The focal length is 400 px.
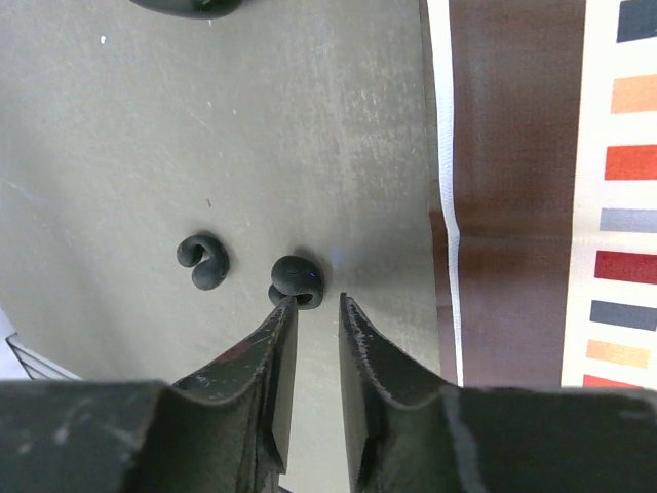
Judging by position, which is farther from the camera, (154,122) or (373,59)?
(154,122)

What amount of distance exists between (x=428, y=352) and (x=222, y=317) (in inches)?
4.55

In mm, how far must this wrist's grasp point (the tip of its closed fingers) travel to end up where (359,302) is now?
17

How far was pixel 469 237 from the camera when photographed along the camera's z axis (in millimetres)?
118

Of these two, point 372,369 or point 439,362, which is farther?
point 439,362

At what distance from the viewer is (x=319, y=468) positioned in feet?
0.779

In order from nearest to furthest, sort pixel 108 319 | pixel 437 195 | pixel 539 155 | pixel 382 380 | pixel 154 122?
pixel 382 380
pixel 539 155
pixel 437 195
pixel 154 122
pixel 108 319

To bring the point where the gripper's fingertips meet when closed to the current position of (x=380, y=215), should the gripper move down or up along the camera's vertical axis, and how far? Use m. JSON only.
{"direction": "up", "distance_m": 0.032}

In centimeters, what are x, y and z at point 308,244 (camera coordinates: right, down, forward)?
(-0.8, -0.2, 15.6)

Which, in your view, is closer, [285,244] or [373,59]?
[373,59]

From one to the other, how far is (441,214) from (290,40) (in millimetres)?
70

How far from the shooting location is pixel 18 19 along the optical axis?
0.189 metres

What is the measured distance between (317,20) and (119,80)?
4.11 inches

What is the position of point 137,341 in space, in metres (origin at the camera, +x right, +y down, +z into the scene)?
(-0.142, 0.068, 0.297)

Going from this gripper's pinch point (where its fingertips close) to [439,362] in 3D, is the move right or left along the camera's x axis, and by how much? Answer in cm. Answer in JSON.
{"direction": "right", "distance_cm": 4.5}

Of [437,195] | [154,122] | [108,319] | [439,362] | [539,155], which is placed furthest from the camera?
[108,319]

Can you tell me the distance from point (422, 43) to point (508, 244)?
0.059 meters

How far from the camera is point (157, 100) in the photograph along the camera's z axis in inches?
6.47

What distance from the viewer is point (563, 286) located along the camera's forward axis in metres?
0.109

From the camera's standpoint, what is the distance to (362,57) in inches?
4.40

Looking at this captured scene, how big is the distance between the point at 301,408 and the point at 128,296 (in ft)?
0.462

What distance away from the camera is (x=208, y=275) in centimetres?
18.3

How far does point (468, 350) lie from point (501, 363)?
0.43 inches

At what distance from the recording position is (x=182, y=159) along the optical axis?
0.568ft

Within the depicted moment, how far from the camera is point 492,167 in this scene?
10.5 centimetres

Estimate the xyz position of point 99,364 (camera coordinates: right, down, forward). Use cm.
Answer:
(-21.6, 10.7, 37.5)

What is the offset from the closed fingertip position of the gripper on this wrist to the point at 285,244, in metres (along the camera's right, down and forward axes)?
(-0.013, -0.022, 0.014)
